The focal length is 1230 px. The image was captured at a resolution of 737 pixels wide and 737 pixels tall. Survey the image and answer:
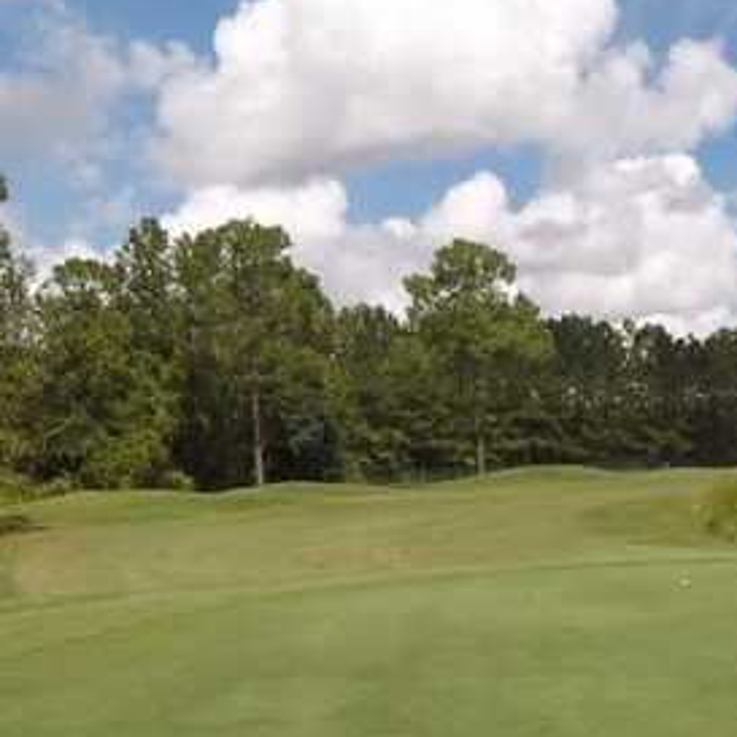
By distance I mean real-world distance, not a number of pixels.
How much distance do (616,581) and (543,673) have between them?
5621mm

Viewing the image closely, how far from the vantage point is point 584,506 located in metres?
31.0

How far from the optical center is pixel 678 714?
7.91m

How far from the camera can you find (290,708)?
8872 millimetres

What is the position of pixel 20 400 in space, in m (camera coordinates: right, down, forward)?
(-16.71, 1.69, 59.93)

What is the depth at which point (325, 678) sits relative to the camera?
988cm

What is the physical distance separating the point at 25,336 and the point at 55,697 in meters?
56.5

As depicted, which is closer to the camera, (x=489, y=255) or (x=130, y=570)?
(x=130, y=570)

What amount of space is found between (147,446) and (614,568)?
49.0m

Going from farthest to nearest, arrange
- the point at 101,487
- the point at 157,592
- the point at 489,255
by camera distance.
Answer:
1. the point at 489,255
2. the point at 101,487
3. the point at 157,592

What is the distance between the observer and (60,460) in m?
62.8

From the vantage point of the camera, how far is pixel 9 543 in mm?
28393

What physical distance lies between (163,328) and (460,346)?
1947 cm

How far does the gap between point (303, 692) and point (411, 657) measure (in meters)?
1.49

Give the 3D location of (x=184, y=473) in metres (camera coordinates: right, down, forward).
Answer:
(-10.10, 5.89, 67.92)

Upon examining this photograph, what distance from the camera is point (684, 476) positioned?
43600mm

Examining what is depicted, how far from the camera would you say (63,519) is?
125 feet

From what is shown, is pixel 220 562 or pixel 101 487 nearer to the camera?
pixel 220 562

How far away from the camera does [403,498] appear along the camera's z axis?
39.6 metres

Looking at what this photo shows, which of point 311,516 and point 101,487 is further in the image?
point 101,487

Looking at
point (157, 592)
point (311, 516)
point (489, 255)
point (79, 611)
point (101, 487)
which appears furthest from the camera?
point (489, 255)

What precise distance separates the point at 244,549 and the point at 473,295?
55541 mm

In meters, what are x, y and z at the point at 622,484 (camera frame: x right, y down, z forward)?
(8.26, 3.82, 39.96)
